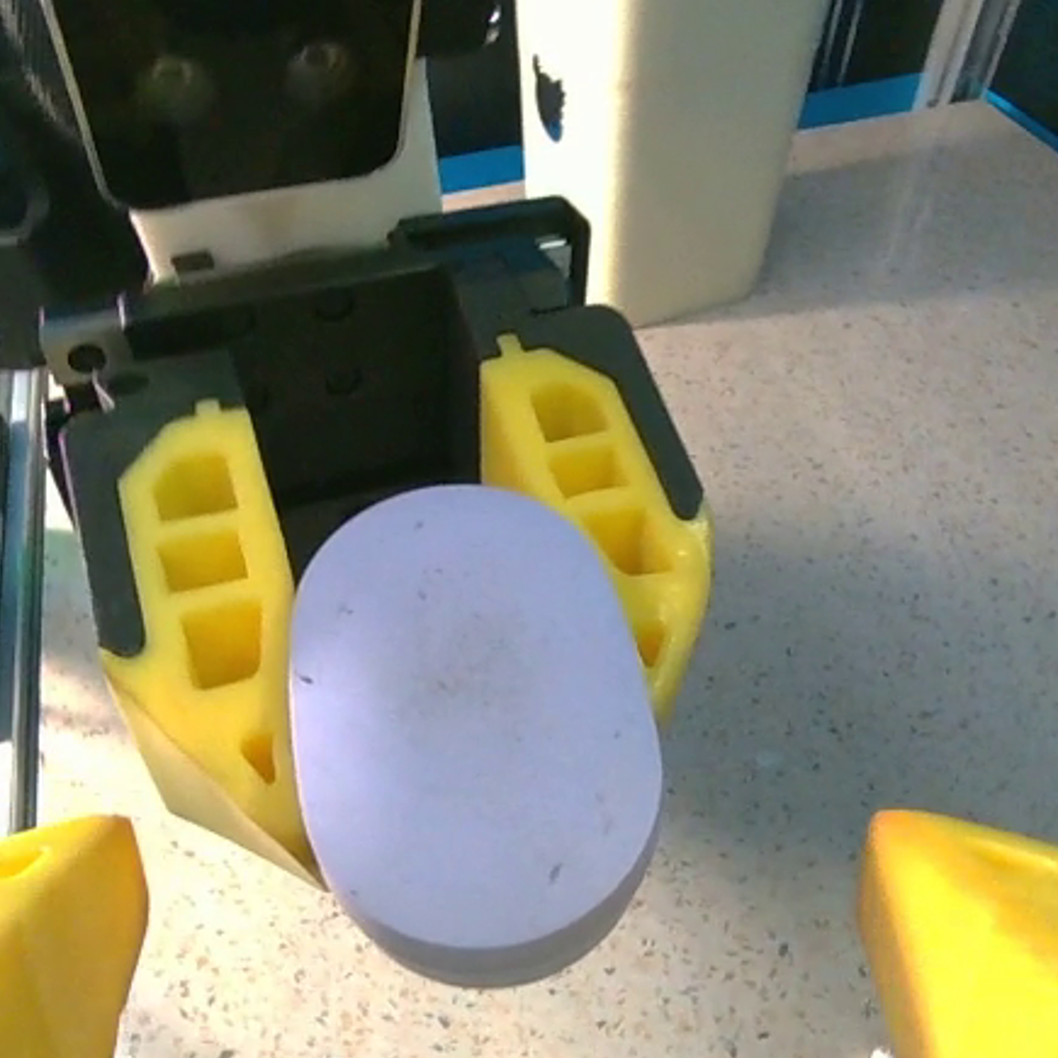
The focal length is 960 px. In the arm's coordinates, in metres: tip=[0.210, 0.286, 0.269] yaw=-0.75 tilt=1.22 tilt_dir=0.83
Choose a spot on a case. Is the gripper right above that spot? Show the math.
Case: at (470, 721)
Where the gripper would land: (499, 874)
Offset right in the image ≈ -0.002 m
Offset up in the image ≈ 0.016 m
Image right, in the arm's axes = (cos(yaw), sin(yaw)) = (cos(-0.75), sin(-0.75)) = (0.732, -0.682)
Image up, in the arm's axes = (-sin(yaw), cos(yaw)) = (0.682, 0.732)
Move = offset right · image right + offset up · image up = -0.002 · (0.732, -0.682) + 0.016 · (0.682, 0.732) = (0.009, 0.013) m
Goal = tip + move = (0.210, 0.286) + (0.009, 0.013) = (0.219, 0.299) m
Distance to move = √(0.009² + 0.013²) = 0.016 m
Lined up (within 0.02 m)? 0.016 < 0.02, so yes
